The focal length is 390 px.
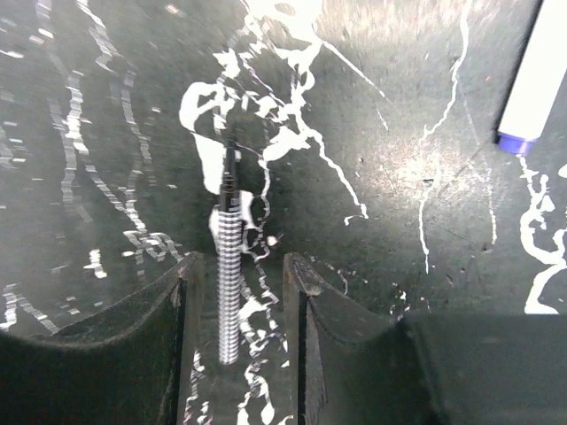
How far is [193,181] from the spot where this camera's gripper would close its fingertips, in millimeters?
45

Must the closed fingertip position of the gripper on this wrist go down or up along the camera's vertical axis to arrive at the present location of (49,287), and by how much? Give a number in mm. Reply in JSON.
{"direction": "down", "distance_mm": 21}

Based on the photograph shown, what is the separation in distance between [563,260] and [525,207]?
0.031m

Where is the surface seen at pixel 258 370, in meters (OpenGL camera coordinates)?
(-0.014, -0.085, -0.205)

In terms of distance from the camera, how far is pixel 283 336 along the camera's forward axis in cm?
19.6

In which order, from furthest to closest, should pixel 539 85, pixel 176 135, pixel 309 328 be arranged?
1. pixel 176 135
2. pixel 539 85
3. pixel 309 328

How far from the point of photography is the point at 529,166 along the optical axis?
15.5 centimetres

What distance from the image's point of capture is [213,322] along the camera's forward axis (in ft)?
0.645

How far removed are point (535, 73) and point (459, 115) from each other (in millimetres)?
26

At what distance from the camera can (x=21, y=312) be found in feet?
0.672

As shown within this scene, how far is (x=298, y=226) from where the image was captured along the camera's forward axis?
173 mm

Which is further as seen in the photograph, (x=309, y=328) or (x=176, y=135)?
(x=176, y=135)

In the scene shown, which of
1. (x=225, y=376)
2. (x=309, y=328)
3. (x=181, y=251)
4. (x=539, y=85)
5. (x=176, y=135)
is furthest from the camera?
(x=225, y=376)

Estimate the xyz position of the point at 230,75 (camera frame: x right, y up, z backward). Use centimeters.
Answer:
(-2.1, 5.4, -15.1)

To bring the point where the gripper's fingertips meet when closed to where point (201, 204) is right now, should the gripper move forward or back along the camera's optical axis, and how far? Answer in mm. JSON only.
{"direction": "forward", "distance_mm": 24}

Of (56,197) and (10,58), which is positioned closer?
(10,58)

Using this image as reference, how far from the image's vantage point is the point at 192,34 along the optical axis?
5.76 inches

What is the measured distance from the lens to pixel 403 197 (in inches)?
6.46

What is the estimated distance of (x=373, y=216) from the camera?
0.552ft

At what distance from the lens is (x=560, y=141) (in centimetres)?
15.1

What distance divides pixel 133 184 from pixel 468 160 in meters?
0.143

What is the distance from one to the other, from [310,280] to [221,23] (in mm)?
102

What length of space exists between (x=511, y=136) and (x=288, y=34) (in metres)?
0.090

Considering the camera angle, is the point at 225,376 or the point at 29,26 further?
the point at 225,376

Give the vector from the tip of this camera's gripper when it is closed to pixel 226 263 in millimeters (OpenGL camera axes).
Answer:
(-11, -5, -30)

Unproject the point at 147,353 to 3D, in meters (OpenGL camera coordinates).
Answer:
(-0.027, -0.028, -0.075)

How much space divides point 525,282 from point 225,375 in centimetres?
15.5
